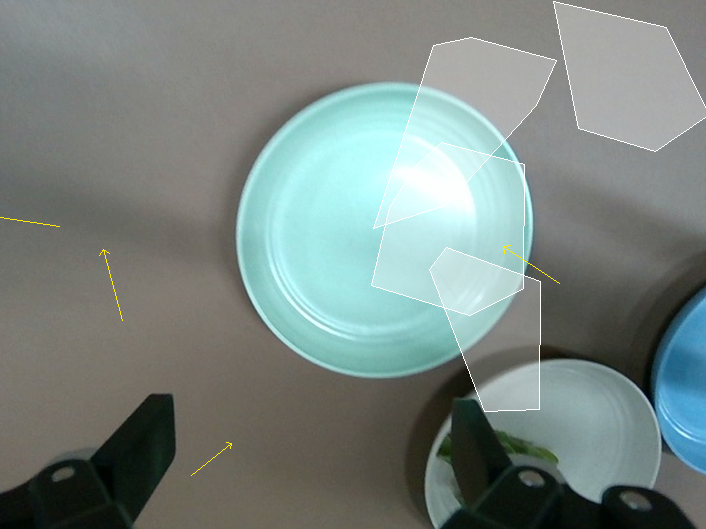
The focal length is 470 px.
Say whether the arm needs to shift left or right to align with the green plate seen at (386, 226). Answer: Right
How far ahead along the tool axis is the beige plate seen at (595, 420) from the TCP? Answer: Approximately 0.212 metres
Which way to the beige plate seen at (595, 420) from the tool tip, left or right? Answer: Right
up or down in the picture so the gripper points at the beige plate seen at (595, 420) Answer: Down
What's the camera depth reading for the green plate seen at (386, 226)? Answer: Approximately 0.329 metres
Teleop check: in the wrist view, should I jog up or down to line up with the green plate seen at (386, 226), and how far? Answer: Up: 0.058 metres
